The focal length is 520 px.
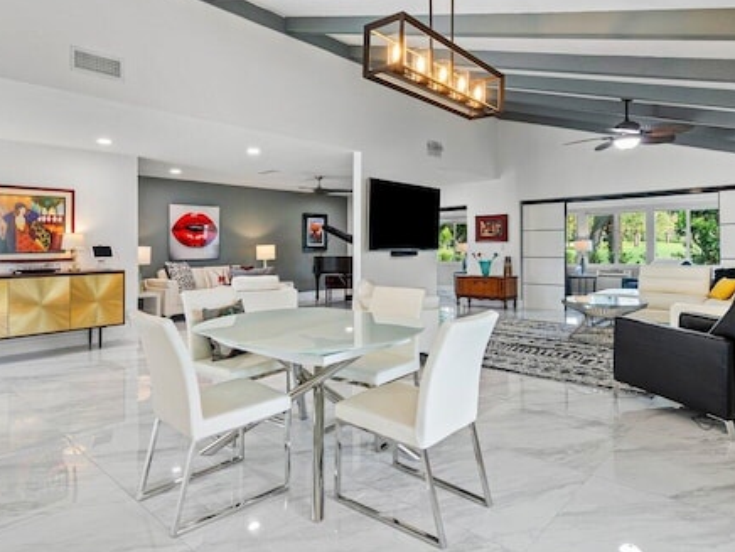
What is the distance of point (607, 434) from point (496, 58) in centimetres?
357

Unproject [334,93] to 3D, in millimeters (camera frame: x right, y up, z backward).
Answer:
(-363, 1999, -5591)

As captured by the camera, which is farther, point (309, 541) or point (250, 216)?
point (250, 216)

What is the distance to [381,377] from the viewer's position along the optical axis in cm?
296

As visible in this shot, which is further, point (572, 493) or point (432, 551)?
point (572, 493)

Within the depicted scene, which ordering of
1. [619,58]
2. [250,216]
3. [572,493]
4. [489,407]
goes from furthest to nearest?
[250,216], [619,58], [489,407], [572,493]

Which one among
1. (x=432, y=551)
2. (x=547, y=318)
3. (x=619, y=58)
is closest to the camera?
(x=432, y=551)

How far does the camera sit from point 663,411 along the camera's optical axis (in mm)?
3644

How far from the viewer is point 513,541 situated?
2.08 metres

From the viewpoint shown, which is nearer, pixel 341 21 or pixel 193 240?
pixel 341 21

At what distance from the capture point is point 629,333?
3690mm

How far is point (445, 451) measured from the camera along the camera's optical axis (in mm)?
2975

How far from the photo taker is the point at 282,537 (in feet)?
6.96

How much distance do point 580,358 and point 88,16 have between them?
521 cm

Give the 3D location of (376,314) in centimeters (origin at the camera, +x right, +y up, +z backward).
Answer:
(6, -25, -339)

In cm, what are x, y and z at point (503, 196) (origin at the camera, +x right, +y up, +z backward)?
(253, 149, -961)

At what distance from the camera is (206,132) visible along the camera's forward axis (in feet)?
16.2

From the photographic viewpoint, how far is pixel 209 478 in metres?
2.65

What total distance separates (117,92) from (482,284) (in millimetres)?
6934

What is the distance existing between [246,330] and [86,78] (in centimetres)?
238

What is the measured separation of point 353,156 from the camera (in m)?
6.40

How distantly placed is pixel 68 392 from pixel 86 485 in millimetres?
1996

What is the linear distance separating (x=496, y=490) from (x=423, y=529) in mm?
506
